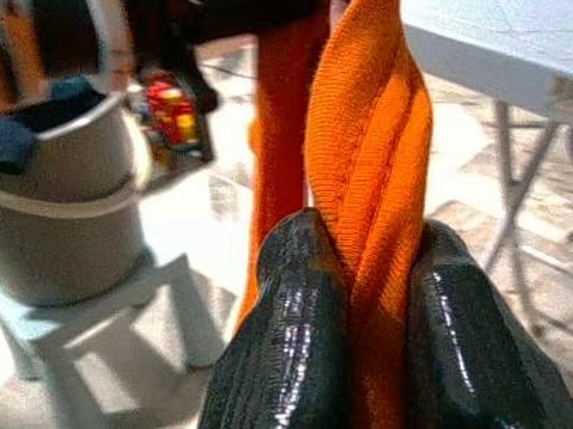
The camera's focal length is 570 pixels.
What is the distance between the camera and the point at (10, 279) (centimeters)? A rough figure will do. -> around 87 cm
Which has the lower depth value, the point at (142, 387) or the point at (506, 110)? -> the point at (506, 110)
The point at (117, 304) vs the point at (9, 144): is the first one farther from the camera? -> yes
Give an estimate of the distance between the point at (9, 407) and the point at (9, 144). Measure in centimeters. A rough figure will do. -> around 60 cm
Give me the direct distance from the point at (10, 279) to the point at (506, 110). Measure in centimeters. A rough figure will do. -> around 77 cm
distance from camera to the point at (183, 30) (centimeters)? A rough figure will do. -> around 25 cm
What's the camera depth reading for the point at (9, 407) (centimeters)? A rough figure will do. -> around 106 cm
